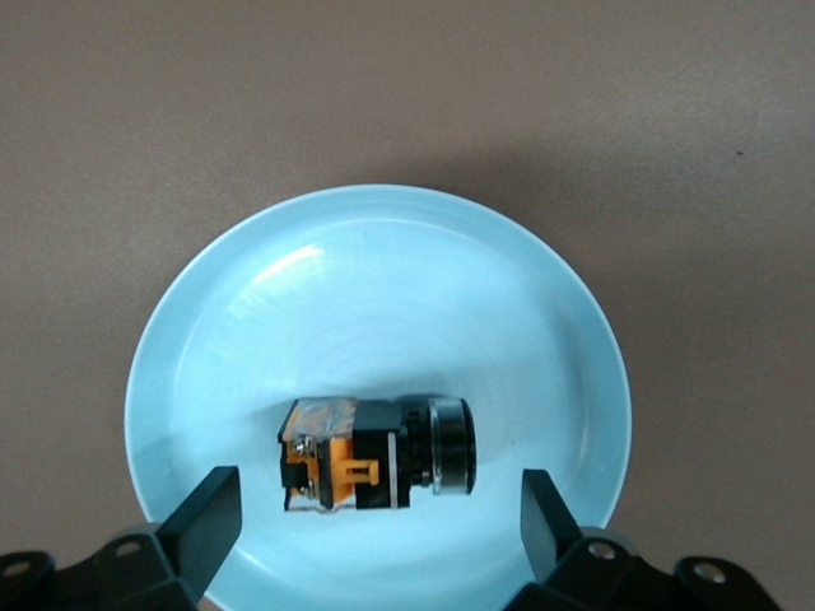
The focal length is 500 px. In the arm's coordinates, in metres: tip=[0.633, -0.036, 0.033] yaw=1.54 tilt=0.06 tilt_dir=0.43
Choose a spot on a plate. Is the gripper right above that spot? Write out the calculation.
Plate: pixel (381, 274)
Spot straight below the gripper: (380, 494)
Gap right in the picture ≈ 0.001 m
Gap up in the picture ≈ 0.072 m
Picture right, in the arm's axes = (cos(yaw), sin(yaw)) = (cos(1.54), sin(1.54)) = (0.031, 1.000)
Picture up, in the arm's axes = (-sin(yaw), cos(yaw)) = (-1.000, 0.031)
Move = gap right × picture right + gap up × picture up = 0.001 × (0.031, 1.000) + 0.072 × (-1.000, 0.031) = (-0.072, 0.003) m
Goal = tip + move = (0.633, -0.036) + (-0.072, 0.003) = (0.561, -0.033) m
Length of the move = √((-0.072)² + 0.003²) = 0.072 m
Lined up (within 0.02 m)? 0.072 ≥ 0.02, so no
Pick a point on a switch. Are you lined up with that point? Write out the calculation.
Switch: pixel (376, 456)
Spot straight below the gripper: (380, 494)
Gap right in the picture ≈ -0.001 m
Gap up in the picture ≈ 0.014 m
Picture right, in the arm's axes = (cos(yaw), sin(yaw)) = (cos(1.54), sin(1.54)) = (0.031, 1.000)
Picture up, in the arm's axes = (-sin(yaw), cos(yaw)) = (-1.000, 0.031)
Move = gap right × picture right + gap up × picture up = -0.001 × (0.031, 1.000) + 0.014 × (-1.000, 0.031) = (-0.014, -0.001) m
Goal = tip + move = (0.633, -0.036) + (-0.014, -0.001) = (0.619, -0.037) m
Length of the move = √((-0.014)² + (-0.001)²) = 0.014 m
Lined up (within 0.02 m)? 0.014 < 0.02, so yes
